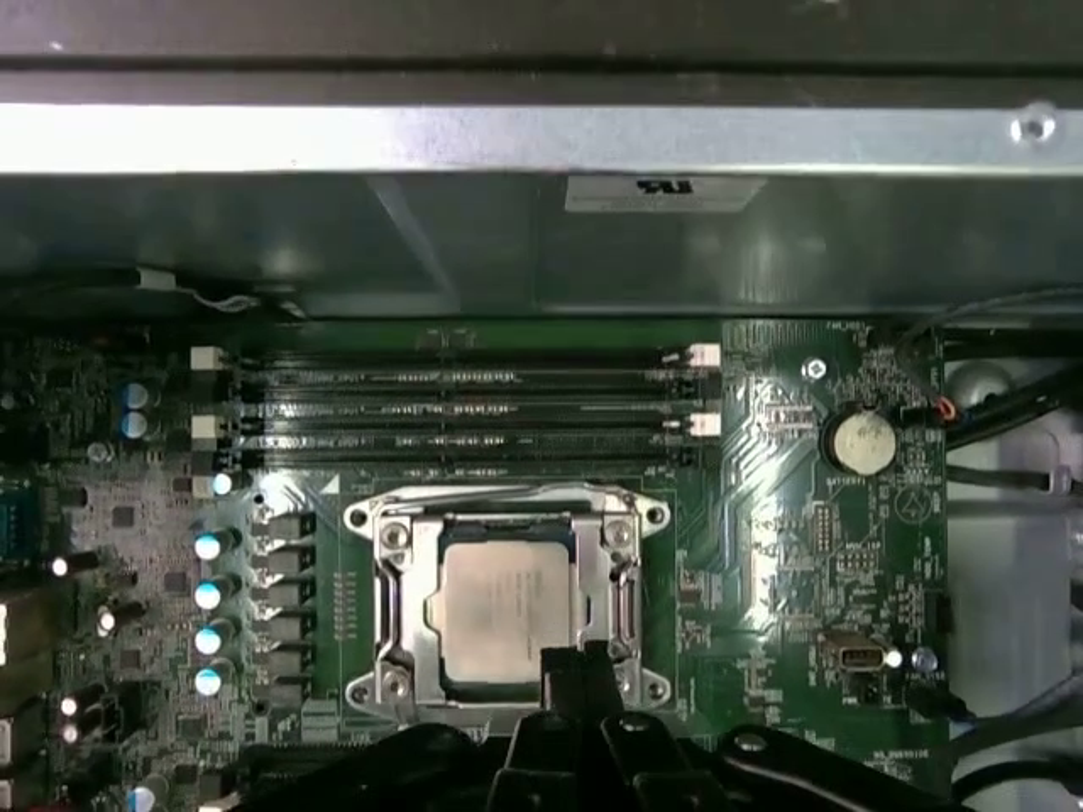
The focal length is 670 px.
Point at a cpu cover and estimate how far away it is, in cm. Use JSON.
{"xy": [410, 609], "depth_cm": 20.7}
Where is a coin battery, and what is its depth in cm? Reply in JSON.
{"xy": [862, 445], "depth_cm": 21.1}
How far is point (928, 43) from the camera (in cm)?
6.5
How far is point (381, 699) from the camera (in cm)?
20.8
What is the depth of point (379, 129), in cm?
6.5
